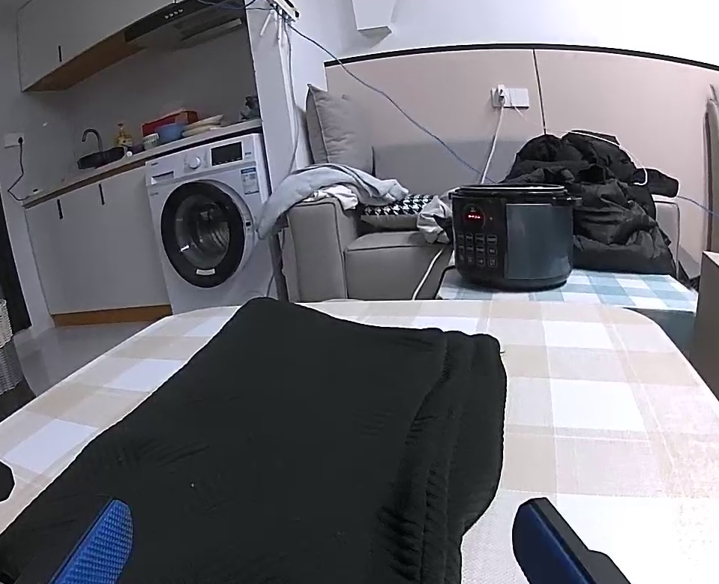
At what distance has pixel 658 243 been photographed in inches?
48.73

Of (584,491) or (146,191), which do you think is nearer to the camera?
(584,491)

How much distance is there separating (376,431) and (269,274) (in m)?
1.946

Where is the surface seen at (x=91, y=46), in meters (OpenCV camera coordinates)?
(-1.682, -1.725, 2.361)

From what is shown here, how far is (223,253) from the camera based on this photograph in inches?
87.41

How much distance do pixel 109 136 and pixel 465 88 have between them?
2.464 metres

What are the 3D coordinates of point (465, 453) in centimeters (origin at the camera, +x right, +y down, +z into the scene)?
(6.8, 9.9, 27.3)

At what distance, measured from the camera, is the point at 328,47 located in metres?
2.481

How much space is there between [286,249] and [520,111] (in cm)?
147.5

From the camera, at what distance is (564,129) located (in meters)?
2.240

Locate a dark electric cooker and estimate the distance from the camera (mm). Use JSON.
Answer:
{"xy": [512, 235], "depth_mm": 1021}

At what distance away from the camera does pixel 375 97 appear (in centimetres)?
238.8

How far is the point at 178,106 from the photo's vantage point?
2.737 metres

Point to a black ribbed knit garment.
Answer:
(302,443)

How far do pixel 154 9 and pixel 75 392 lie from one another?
2.676 meters

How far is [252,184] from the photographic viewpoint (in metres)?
2.098

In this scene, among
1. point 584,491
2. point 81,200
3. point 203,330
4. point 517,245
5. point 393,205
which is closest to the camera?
point 584,491

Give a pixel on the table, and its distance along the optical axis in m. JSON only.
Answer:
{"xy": [602, 396], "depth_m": 0.343}

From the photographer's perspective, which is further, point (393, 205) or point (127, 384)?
point (393, 205)

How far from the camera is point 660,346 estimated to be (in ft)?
1.388
